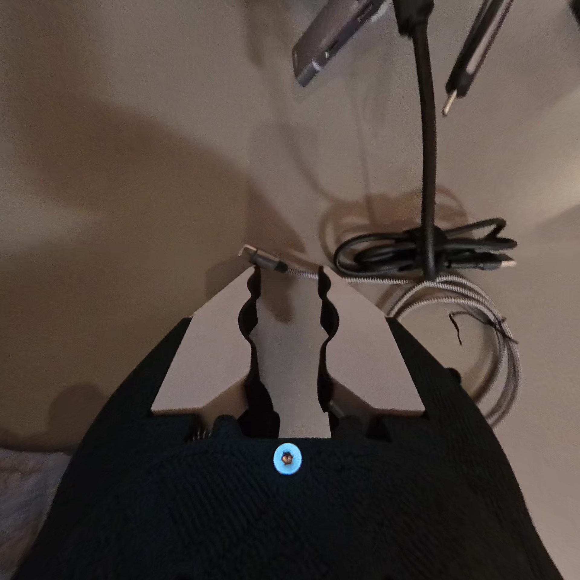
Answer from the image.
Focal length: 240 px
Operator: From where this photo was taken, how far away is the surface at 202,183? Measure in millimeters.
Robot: 159 mm.
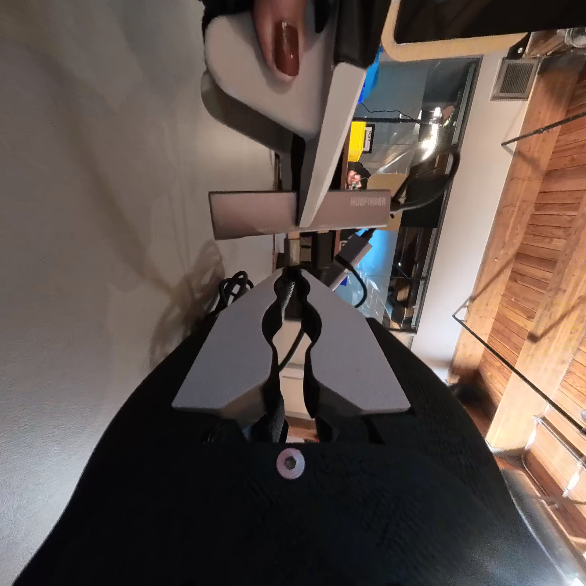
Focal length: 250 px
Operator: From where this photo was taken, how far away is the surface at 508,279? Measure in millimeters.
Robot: 3538 mm.
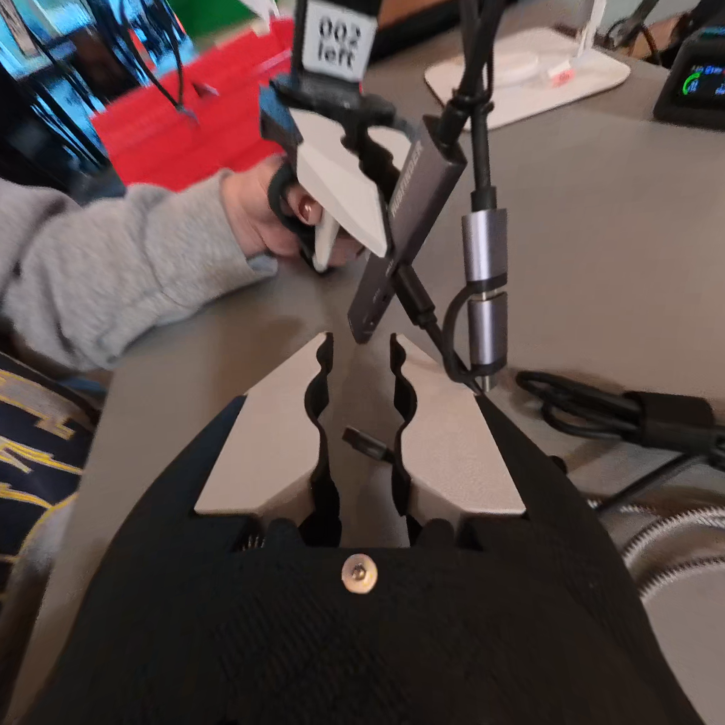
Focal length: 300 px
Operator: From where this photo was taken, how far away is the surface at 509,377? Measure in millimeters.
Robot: 176 mm.
